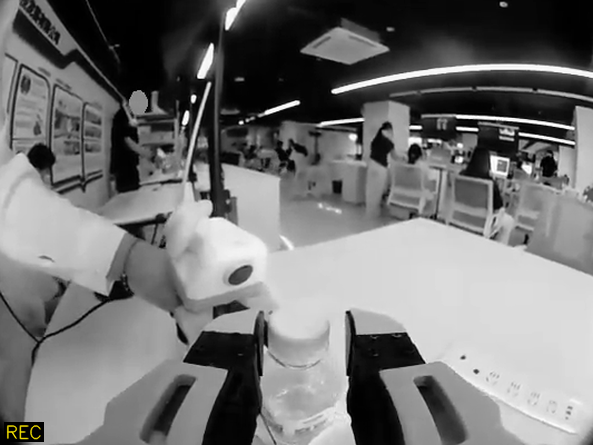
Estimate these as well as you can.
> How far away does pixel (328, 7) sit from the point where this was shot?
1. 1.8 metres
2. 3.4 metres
1. 1.8 metres
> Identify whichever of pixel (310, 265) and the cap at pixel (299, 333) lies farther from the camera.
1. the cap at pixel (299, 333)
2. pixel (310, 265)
2. pixel (310, 265)
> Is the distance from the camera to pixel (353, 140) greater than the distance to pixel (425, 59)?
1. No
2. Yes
2. Yes
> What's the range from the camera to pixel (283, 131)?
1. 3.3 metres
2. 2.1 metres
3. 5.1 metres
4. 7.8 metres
3. 5.1 metres
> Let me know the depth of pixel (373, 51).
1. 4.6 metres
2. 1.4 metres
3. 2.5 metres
3. 2.5 metres
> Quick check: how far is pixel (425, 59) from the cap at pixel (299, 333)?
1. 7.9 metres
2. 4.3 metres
2. 4.3 metres
